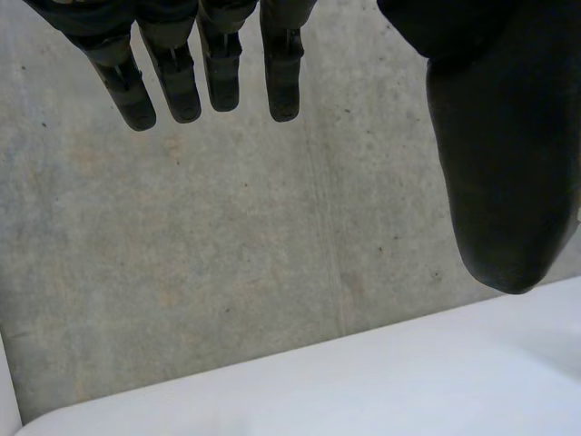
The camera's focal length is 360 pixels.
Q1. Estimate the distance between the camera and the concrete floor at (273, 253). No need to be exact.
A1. 657 mm

